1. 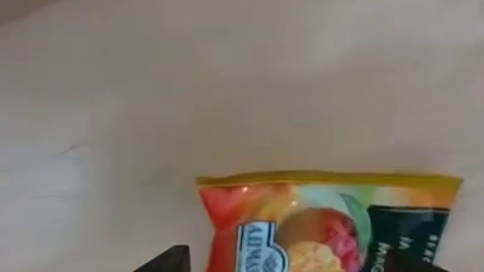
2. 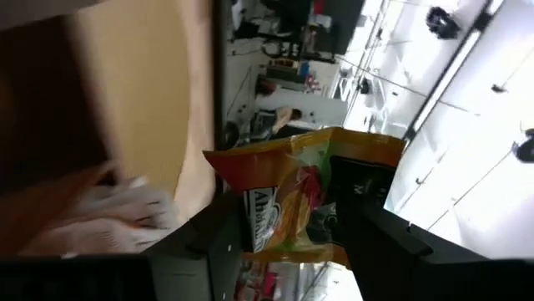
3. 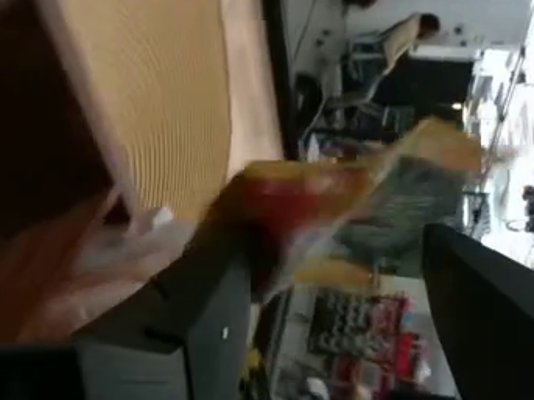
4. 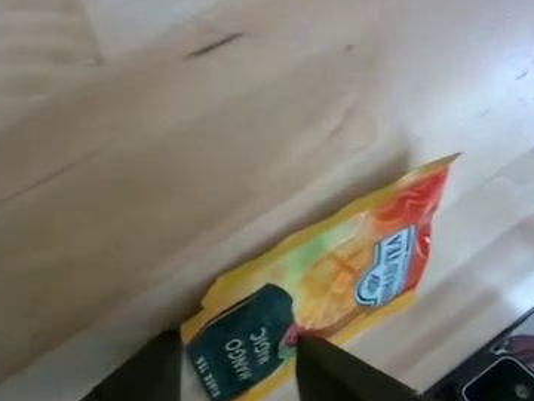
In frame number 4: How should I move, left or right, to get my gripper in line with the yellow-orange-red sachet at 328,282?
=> Right.
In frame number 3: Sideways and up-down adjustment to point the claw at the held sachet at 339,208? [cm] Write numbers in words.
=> Left zero centimetres / up one centimetre.
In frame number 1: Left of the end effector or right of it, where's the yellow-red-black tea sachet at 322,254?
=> Right.
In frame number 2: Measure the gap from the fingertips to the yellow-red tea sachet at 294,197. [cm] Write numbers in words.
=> One centimetre.
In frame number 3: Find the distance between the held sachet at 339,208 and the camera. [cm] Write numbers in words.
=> Ten centimetres.
